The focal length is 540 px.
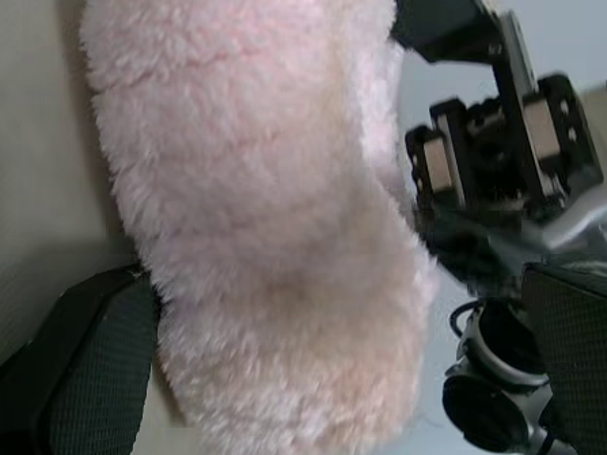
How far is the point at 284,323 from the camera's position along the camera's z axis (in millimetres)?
96

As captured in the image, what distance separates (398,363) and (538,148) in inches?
4.47

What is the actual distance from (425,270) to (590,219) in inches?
4.29

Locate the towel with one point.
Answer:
[270,220]

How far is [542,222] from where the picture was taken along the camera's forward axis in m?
0.190

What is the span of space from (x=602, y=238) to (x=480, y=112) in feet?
0.410

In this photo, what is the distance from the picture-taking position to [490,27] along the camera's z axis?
0.185 meters

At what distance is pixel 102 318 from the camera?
0.073 metres

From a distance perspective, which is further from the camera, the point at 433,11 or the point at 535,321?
the point at 433,11

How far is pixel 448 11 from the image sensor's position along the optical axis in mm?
177

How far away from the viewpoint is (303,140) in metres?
0.092

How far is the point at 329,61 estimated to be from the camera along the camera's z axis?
0.094 m

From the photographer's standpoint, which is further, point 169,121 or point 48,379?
point 169,121

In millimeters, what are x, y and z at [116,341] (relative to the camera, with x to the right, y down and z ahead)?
(-27, 17, 76)

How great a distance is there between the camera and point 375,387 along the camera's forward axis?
3.93 inches

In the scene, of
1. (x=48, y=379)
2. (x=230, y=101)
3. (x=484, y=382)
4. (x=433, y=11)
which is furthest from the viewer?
(x=484, y=382)

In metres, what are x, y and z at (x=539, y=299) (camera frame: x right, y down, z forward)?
(0.042, 0.013, 0.097)
